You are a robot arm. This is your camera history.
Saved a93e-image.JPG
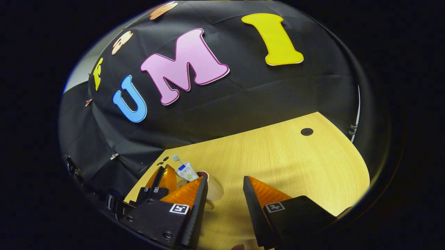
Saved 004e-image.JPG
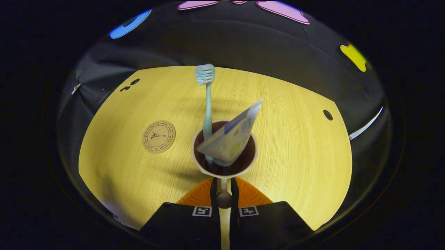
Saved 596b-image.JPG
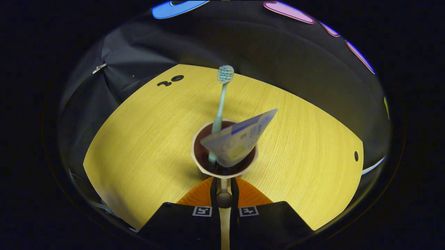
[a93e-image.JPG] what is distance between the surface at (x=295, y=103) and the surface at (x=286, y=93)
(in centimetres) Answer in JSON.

{"estimate_cm": 7.1}

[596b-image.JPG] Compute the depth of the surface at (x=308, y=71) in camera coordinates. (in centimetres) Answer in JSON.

{"estimate_cm": 21.6}

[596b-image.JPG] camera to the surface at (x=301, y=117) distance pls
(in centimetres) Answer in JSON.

{"estimate_cm": 27.9}

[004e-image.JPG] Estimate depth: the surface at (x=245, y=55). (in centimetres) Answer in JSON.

{"estimate_cm": 30.5}

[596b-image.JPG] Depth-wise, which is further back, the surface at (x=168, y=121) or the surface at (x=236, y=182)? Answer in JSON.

{"estimate": "surface at (x=168, y=121)"}

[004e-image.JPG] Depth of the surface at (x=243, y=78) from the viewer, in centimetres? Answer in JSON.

{"estimate_cm": 35.7}

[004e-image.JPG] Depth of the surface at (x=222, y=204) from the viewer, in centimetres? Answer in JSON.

{"estimate_cm": 8.8}

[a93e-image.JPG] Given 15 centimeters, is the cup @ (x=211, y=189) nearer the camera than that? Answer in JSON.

{"estimate": false}

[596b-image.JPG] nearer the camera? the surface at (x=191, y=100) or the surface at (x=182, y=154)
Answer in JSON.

{"estimate": "surface at (x=182, y=154)"}

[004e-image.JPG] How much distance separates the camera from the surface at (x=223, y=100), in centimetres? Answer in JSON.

{"estimate_cm": 29.2}

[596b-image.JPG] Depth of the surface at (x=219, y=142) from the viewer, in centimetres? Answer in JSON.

{"estimate_cm": 7.0}

